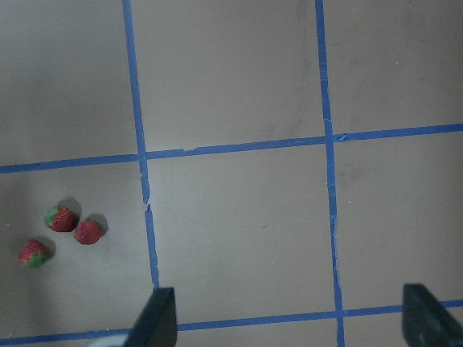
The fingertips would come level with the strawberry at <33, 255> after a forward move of 11.7 in.
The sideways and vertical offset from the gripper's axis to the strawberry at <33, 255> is 11.8 in to the left and 3.7 in down.
